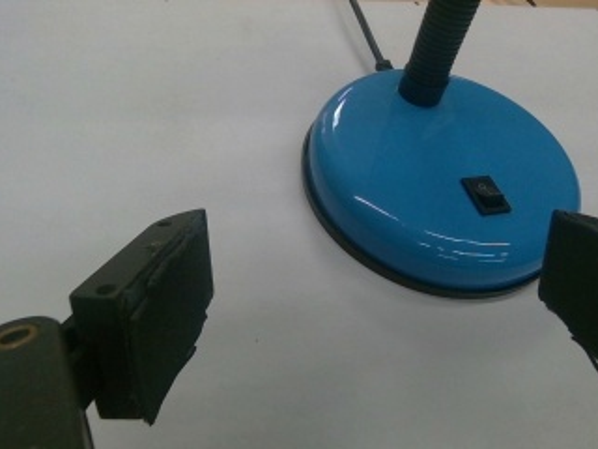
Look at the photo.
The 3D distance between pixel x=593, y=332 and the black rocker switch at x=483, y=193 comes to 10.0 cm.
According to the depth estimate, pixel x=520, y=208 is 17.1 cm from the camera.
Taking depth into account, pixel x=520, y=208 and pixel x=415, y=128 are 6.3 cm apart.
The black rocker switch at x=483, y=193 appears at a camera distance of 17.1 cm.
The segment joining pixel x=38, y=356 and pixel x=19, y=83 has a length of 22.4 cm.
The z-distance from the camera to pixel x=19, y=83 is 23.0 cm.
